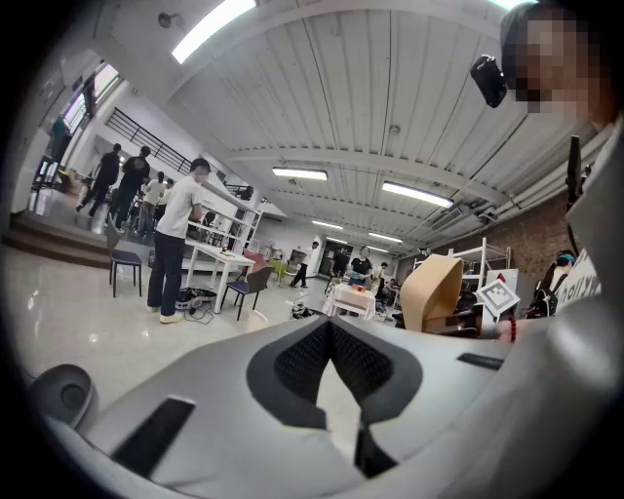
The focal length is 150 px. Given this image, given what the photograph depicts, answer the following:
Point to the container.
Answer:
(430,291)

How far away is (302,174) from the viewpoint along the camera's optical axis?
251.6cm

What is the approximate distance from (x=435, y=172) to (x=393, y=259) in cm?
362.2

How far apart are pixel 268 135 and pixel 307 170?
927mm

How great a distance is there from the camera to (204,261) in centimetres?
298.0

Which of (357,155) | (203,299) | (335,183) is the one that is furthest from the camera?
(335,183)

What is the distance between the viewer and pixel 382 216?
13.035 feet

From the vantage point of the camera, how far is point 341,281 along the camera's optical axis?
3574 mm

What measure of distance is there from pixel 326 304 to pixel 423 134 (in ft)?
8.469

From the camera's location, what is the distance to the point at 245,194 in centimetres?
504.5

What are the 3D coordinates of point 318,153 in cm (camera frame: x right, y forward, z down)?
(-4.5, 219.9, -153.6)

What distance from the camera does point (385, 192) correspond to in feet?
9.581

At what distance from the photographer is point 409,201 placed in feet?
9.472

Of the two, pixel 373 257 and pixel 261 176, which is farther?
pixel 373 257

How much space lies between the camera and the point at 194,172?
3.614 ft

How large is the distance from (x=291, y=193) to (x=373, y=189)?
2.461 metres

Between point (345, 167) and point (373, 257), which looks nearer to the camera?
point (345, 167)

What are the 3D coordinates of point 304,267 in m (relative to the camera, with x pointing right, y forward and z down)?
(-0.501, 4.473, 0.668)
